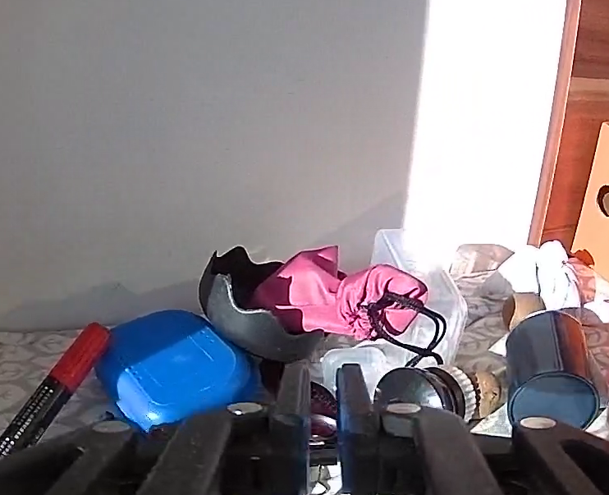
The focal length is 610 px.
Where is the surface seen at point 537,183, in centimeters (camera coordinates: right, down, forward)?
(17.4, -4.8, 43.3)

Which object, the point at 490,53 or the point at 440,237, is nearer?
the point at 490,53

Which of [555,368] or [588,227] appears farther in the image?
[588,227]

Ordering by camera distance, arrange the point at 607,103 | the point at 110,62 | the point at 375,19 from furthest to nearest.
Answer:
the point at 607,103 > the point at 375,19 > the point at 110,62

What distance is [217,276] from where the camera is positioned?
294 millimetres

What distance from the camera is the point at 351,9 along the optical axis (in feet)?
1.096

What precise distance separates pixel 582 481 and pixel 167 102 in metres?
0.296

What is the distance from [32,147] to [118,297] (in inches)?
4.21

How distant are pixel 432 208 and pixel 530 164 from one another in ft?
0.282

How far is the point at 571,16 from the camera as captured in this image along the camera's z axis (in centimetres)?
37.3

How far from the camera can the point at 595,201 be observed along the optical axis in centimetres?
41.7

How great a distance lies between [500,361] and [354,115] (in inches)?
6.64

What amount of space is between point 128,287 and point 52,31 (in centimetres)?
15.8

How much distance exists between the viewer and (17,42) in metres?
0.280

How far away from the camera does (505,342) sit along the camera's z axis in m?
0.315

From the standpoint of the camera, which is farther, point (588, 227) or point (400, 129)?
point (588, 227)

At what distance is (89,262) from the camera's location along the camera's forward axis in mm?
346

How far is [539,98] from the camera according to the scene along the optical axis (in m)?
0.402

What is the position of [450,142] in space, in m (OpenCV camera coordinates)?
(0.097, -0.070, 0.394)

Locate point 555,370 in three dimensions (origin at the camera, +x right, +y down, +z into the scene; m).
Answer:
(0.114, 0.057, 0.260)

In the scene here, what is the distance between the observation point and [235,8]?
313 millimetres

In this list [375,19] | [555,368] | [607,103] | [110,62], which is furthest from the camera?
[607,103]

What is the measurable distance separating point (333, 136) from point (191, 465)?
0.301 meters
